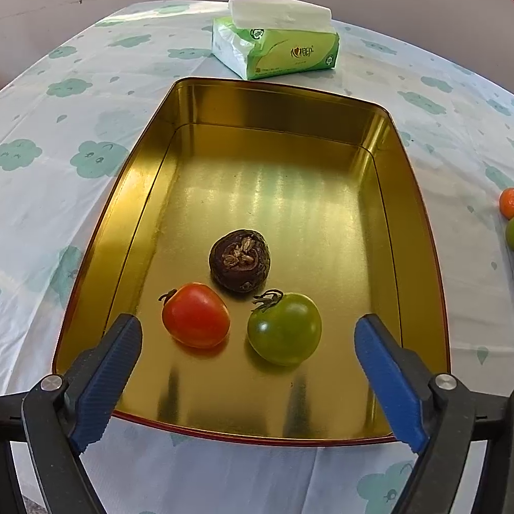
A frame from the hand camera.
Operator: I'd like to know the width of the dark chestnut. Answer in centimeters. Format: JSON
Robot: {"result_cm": 3.4}
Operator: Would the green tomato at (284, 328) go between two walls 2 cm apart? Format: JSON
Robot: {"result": false}
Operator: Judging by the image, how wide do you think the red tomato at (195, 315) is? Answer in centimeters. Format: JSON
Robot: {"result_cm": 3.2}
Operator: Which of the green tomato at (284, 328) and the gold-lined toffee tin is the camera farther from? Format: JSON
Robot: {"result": "gold-lined toffee tin"}
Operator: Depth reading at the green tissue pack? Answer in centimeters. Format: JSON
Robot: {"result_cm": 29.9}
